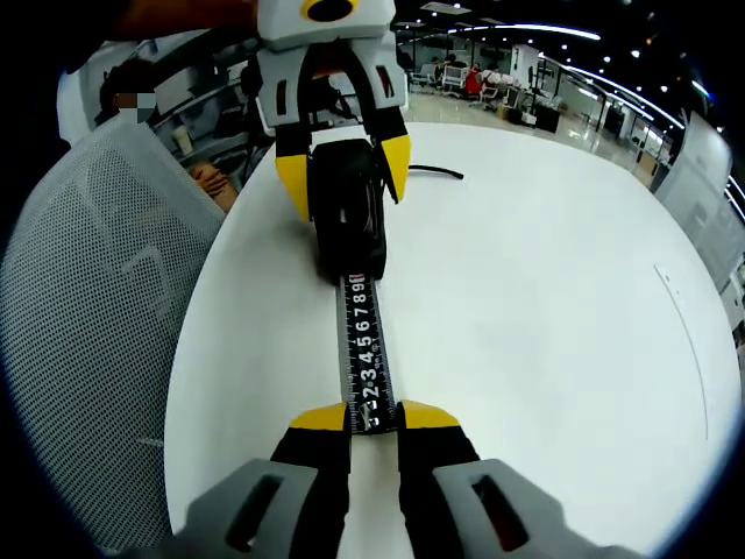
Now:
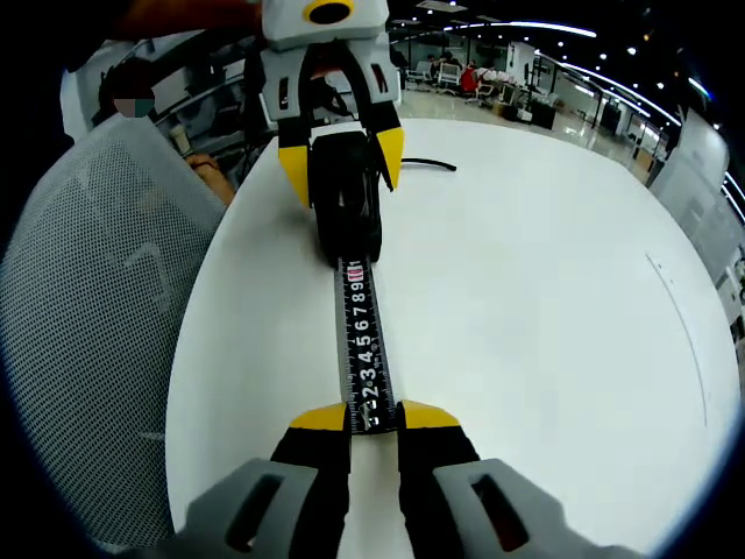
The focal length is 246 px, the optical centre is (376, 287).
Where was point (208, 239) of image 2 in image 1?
[208, 245]
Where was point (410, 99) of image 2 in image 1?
[414, 102]
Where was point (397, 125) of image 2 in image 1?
[403, 132]
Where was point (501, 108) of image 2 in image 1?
[505, 112]
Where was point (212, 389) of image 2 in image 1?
[210, 401]
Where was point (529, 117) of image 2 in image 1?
[533, 120]
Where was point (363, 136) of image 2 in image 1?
[367, 144]
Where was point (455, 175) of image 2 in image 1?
[462, 182]
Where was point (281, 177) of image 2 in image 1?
[282, 182]
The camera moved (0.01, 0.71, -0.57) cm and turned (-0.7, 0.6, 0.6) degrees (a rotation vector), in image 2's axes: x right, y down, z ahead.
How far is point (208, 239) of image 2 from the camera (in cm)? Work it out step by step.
In image 1: (208, 245)
Lens distortion: too large to triangulate
Estimated depth ≈ 24.1 cm
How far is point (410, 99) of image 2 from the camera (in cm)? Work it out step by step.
In image 1: (414, 102)
Lens distortion: too large to triangulate
Estimated depth ≈ 339.0 cm
